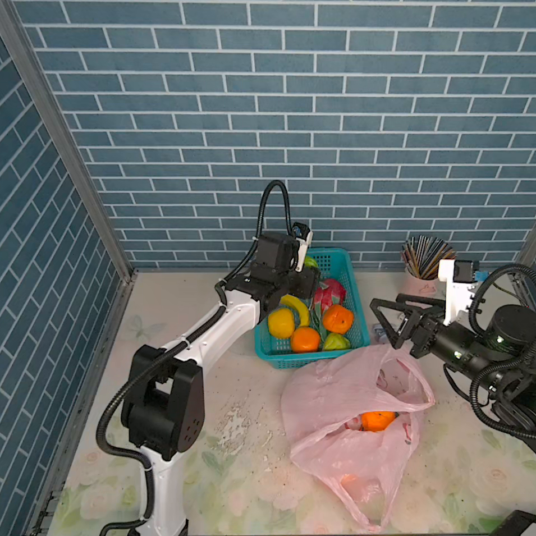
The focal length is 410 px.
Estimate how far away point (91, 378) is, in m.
1.054
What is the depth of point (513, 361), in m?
0.489
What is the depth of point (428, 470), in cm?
86.7
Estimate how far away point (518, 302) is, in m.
1.176
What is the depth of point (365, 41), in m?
0.796
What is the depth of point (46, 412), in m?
0.895
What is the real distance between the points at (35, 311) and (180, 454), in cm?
53.0
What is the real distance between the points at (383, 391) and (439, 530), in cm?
31.0
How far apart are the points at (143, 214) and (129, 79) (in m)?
0.353
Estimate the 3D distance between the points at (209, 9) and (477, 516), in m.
1.091
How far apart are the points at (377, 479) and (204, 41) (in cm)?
90.9
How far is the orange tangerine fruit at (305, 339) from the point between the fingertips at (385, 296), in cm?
42.8
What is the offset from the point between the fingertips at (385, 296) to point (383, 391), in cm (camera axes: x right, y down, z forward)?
1.5, 16.6, 9.7
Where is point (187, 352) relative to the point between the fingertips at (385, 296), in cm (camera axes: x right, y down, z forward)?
-27.9, 7.7, -9.2
